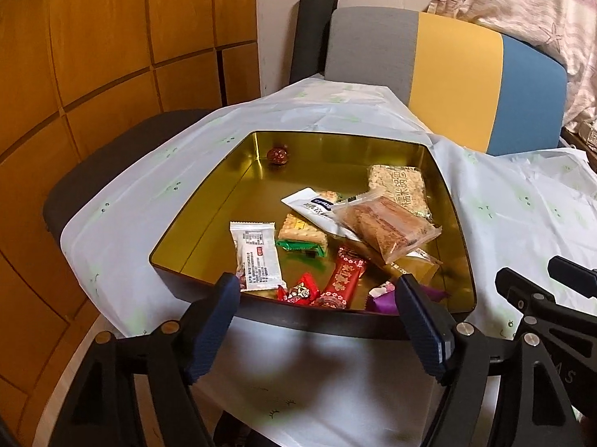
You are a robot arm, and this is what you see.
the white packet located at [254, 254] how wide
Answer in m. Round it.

Approximately 0.04 m

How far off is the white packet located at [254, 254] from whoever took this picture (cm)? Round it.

Approximately 25 cm

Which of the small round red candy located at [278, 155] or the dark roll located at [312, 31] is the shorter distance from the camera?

The small round red candy

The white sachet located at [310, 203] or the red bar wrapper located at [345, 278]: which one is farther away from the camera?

The white sachet

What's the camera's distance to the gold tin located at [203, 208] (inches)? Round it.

Approximately 11 in

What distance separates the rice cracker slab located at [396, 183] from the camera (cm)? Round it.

Approximately 31 cm

